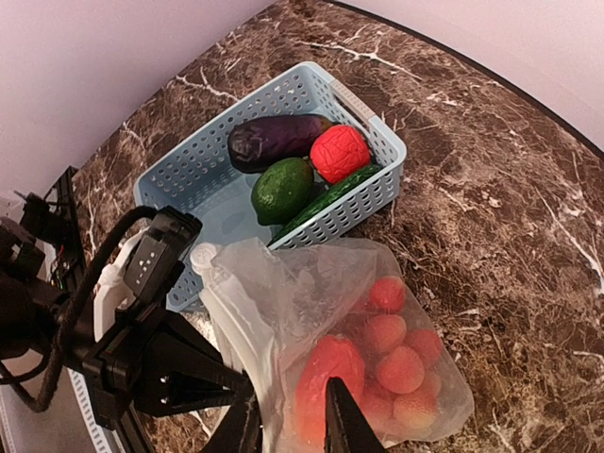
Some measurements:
**Question:** I need the 3D location of the eggplant in the camera's coordinate frame (x right, y down, z forward). What is it in centimeters?
**Answer:** (-3.9, -10.2, 37.9)

**Question:** Quick one: the bumpy red ball relative to the gripper fingertips, in centimeters, axes x right, y down, z forward?
**Answer:** (5.2, -13.4, 24.8)

